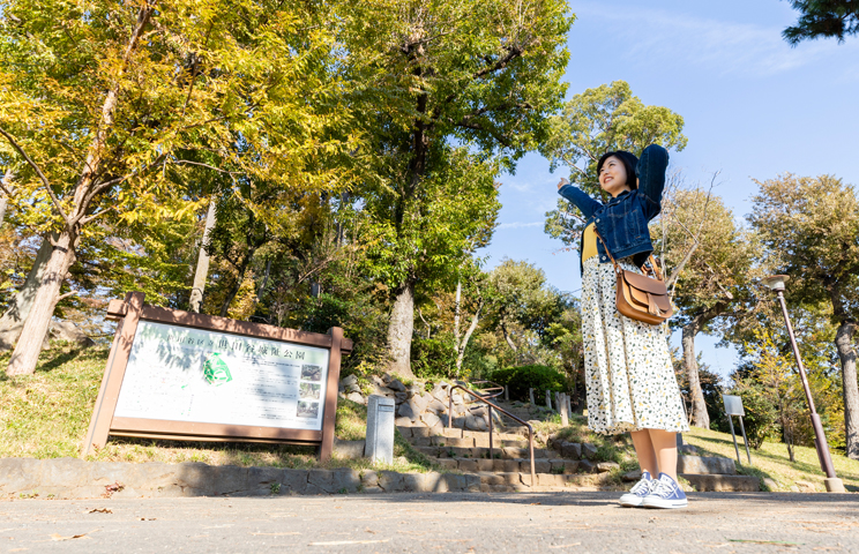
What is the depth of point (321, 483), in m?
5.270
